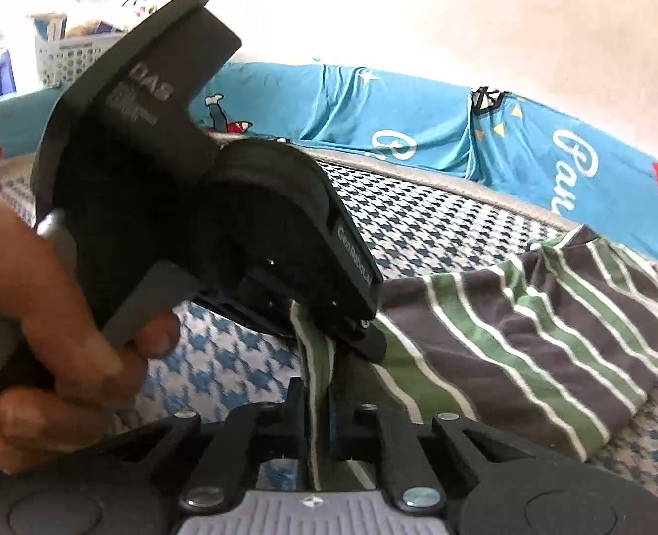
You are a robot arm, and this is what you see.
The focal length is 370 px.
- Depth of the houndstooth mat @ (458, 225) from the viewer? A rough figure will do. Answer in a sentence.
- That's 42 cm.
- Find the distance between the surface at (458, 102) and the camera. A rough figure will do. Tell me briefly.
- Estimated at 53 cm.
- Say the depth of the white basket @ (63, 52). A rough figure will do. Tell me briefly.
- 55 cm or so.
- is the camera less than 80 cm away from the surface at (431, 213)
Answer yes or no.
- yes
